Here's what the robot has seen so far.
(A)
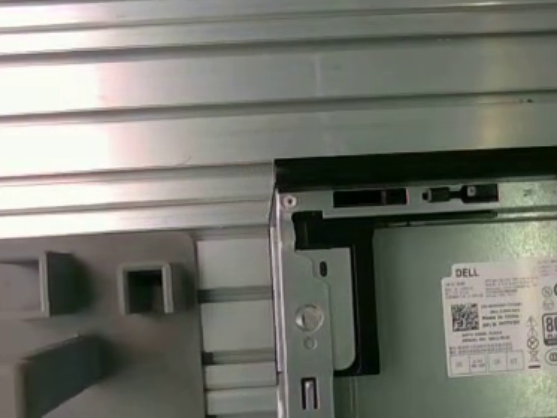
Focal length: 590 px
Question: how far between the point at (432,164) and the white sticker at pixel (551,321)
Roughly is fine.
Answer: Approximately 0.08 metres.

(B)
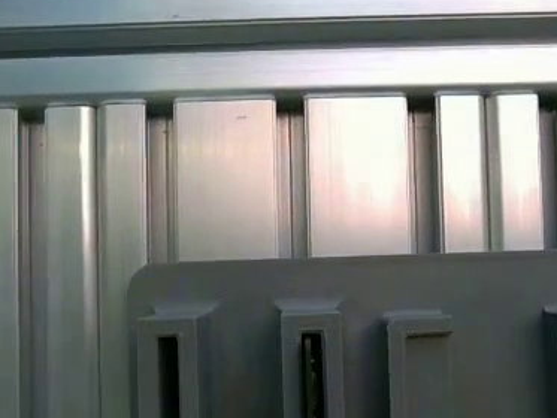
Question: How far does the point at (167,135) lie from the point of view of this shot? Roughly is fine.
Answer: Approximately 0.18 metres.

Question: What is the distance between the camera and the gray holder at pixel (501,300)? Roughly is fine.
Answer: Approximately 0.17 metres.

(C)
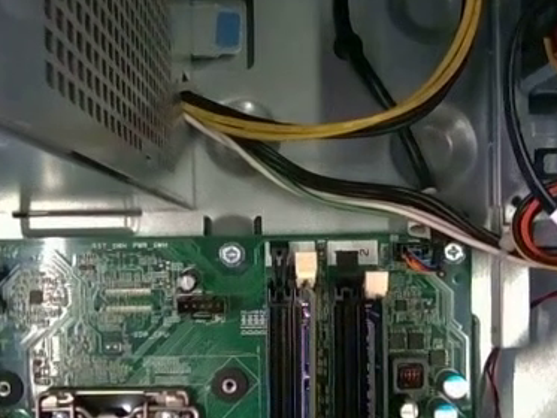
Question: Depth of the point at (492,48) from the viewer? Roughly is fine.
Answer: Approximately 0.21 metres.

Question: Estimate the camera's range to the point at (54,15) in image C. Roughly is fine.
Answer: Approximately 0.08 metres.

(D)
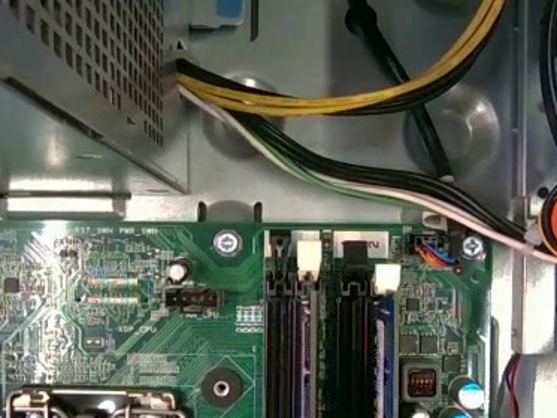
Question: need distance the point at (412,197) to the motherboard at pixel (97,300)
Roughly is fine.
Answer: Approximately 0.10 metres.

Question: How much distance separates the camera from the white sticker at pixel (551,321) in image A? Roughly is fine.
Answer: Approximately 0.22 metres.

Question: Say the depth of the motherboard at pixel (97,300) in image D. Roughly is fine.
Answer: Approximately 0.17 metres.

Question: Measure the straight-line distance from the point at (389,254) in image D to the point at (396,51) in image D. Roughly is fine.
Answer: Approximately 0.06 metres.

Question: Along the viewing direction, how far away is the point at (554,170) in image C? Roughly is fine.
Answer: Approximately 0.20 metres.

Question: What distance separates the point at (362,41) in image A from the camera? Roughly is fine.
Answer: Approximately 0.40 metres.

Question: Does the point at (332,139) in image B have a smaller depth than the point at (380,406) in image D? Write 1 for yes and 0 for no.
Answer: 0

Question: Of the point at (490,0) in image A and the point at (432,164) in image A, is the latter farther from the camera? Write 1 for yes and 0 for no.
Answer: 0

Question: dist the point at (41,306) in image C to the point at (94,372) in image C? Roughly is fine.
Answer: Approximately 0.03 metres.

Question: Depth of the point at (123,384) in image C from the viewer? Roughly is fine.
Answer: Approximately 0.19 metres.

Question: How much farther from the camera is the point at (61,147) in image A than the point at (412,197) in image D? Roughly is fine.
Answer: 0.21 metres.

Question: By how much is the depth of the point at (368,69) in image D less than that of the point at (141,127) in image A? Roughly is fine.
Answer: 0.20 metres.

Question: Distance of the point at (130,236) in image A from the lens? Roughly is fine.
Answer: Approximately 0.37 metres.

